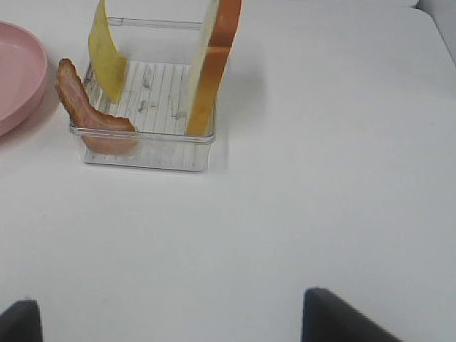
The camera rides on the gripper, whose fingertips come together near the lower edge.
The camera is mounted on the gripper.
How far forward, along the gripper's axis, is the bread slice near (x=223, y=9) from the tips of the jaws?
0.338 m
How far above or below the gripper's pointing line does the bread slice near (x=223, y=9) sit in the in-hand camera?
0.070 m up
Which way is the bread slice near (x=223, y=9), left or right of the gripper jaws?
right
